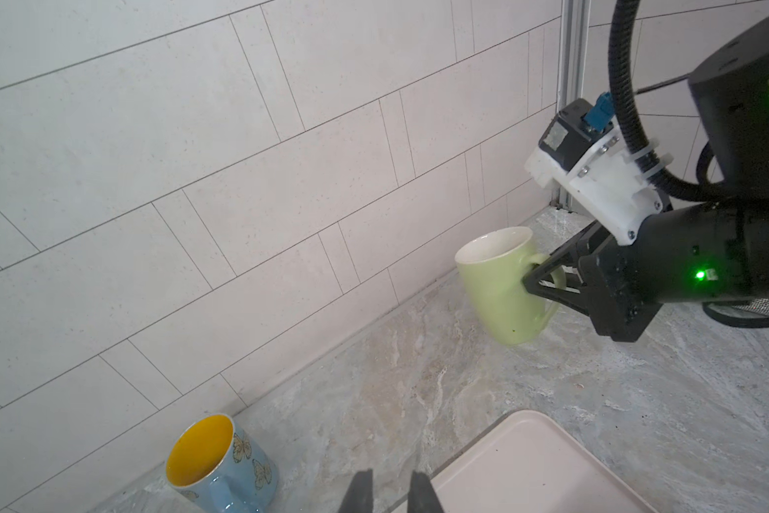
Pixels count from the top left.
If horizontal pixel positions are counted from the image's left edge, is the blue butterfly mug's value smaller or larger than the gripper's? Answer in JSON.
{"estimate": "smaller"}
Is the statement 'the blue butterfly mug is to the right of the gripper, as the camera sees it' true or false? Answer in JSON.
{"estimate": "false"}
